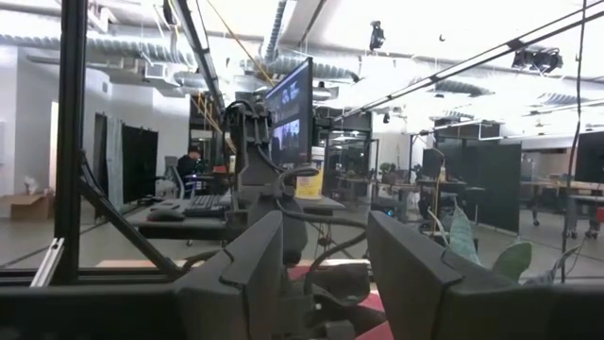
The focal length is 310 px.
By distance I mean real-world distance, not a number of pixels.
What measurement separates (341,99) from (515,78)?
282.7 cm

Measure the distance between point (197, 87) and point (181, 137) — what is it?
90.7 cm

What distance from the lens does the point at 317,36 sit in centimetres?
413.7

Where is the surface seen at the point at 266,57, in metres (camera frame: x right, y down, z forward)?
(-0.456, -1.627, 4.324)

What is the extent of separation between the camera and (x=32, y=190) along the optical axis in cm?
453.8

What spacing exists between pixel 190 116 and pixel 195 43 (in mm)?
2240

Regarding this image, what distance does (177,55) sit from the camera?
4.25 m

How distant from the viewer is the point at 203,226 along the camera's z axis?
1.04 metres

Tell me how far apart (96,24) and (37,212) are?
113.04 inches

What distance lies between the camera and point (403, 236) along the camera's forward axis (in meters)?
0.08

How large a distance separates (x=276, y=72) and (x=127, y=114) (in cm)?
269.1

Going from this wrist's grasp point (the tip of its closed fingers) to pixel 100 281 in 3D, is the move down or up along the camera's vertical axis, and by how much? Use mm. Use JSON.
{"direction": "down", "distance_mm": 222}

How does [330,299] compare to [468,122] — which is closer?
[330,299]

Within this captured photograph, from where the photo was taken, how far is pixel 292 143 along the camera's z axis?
1.20 m

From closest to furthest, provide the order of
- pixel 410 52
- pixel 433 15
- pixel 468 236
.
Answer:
pixel 468 236 → pixel 433 15 → pixel 410 52

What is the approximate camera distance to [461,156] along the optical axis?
197.18 inches

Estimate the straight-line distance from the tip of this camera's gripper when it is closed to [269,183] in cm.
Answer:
33.2

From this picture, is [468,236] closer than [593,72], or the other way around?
[468,236]

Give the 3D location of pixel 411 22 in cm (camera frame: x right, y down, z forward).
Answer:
(140.2, -184.3, 372.7)

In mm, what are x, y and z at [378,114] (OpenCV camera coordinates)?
(1431, -1008, 5410)

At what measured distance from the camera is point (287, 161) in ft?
4.10

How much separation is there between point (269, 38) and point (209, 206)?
325.6 cm

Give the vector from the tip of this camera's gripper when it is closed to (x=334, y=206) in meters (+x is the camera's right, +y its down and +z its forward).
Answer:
(0.123, 0.111, 1.020)

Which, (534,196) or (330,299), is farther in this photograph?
(534,196)

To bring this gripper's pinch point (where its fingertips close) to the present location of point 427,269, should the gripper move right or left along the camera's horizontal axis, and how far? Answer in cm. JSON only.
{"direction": "right", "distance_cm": 1.8}

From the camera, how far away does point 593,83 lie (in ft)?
15.44

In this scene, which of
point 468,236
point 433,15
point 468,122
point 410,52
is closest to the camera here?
point 468,236
